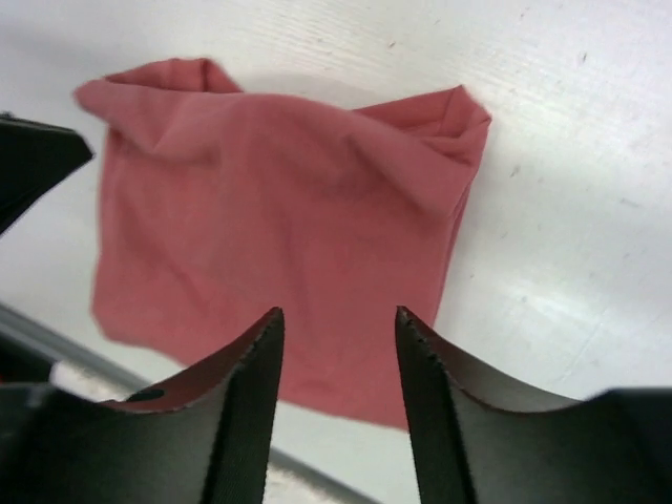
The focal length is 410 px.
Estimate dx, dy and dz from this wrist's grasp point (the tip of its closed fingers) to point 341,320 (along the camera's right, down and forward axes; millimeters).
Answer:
(0, 21, 111)

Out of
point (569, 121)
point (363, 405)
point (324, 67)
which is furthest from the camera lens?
point (363, 405)

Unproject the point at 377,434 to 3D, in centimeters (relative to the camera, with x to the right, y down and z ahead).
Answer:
(2.5, 13.1, 30.7)

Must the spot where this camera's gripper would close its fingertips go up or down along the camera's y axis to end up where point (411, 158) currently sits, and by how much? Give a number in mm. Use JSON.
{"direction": "up", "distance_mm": 71}

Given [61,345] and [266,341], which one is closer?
[266,341]

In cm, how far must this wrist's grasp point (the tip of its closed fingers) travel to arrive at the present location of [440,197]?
10.2

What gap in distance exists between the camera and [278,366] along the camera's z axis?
0.449 feet

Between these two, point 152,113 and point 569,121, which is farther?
point 152,113

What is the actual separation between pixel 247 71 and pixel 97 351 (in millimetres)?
275

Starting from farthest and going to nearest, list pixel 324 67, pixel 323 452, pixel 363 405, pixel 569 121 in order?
pixel 323 452 → pixel 363 405 → pixel 324 67 → pixel 569 121

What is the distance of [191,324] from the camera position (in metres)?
0.290

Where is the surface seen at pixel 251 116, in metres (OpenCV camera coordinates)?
(-0.048, -0.074, 0.214)

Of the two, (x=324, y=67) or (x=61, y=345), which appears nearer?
(x=324, y=67)

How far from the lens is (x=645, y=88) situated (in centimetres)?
20.8

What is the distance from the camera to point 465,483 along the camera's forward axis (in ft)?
0.229

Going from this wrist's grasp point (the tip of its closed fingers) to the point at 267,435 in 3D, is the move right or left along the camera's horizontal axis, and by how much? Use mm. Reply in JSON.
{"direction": "left", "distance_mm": 21}

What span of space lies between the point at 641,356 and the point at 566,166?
12.2cm

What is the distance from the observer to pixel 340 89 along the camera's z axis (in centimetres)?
24.9

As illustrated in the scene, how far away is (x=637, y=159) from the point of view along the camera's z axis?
0.217 m

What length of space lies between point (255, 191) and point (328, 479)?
238 millimetres

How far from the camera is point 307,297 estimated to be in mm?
263

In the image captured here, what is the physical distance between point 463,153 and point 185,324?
216 mm

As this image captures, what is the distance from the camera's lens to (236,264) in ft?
0.876

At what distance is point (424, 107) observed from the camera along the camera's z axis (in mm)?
235

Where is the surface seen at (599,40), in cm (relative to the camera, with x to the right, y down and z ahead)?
(13.0, -11.1, 20.8)

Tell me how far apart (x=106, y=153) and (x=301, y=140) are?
15.1 centimetres

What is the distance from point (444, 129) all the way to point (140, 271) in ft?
0.723
